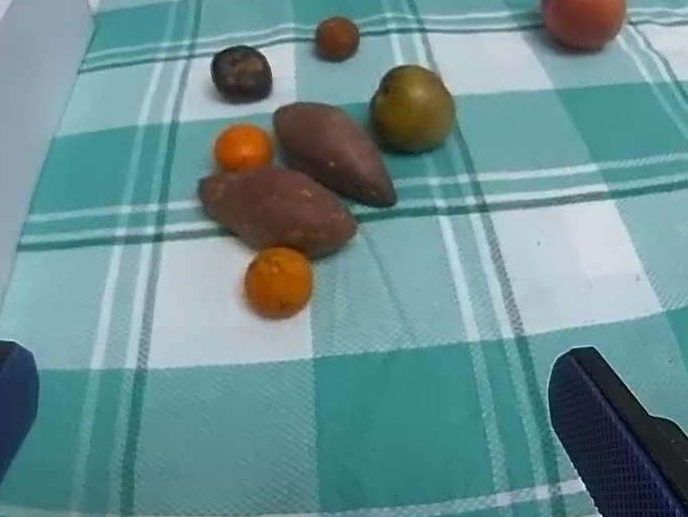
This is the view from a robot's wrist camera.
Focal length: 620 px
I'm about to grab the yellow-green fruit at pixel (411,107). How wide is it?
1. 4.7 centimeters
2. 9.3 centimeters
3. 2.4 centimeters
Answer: 1. 4.7 centimeters
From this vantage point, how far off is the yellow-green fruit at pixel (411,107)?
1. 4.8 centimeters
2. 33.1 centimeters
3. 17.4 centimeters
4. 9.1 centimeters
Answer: 2. 33.1 centimeters
